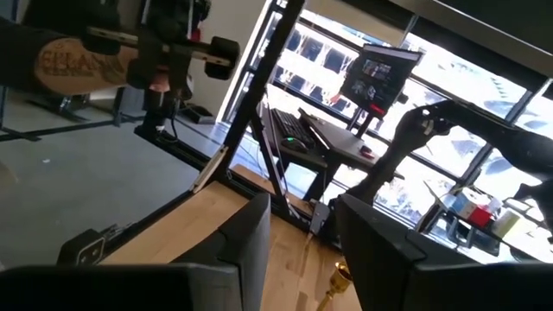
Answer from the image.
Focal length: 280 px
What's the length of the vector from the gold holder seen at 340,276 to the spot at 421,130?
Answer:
0.4 meters.
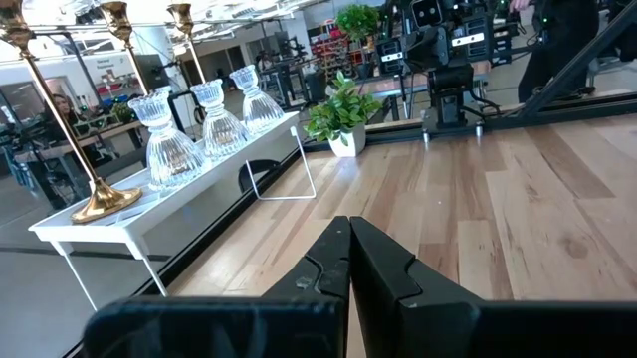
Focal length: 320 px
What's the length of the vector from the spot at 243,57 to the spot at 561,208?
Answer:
3.7 meters.
